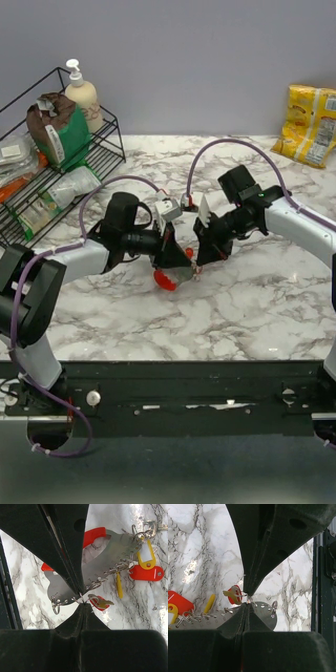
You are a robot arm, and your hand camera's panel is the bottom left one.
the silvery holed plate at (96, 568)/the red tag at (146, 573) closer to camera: silvery holed plate
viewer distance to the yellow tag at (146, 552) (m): 0.19
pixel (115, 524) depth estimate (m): 0.21
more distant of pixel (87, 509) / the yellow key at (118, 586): yellow key at (118, 586)
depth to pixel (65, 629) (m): 0.08
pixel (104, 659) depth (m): 0.03
